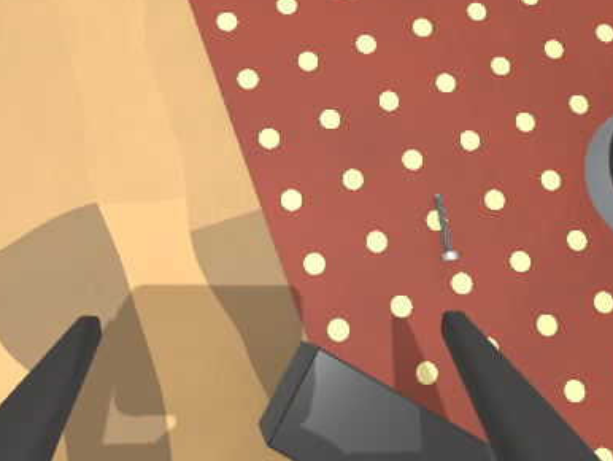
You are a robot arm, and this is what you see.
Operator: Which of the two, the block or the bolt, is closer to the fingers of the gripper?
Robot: Measured against the block and the bolt, the gripper tips sit closer to the block.
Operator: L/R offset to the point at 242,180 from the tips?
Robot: The sideways correction needed to align the end effector with the point at 242,180 is 1.1 centimetres left.
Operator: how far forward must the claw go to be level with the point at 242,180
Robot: Counting only the direction the gripper points, the point at 242,180 is ahead of the jaw tips by 7.9 centimetres.
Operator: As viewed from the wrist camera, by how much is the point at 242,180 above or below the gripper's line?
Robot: Viewed through the wrist-mounted camera, the point at 242,180 is displaced vertically from the gripper's boresight by 0.8 centimetres up.
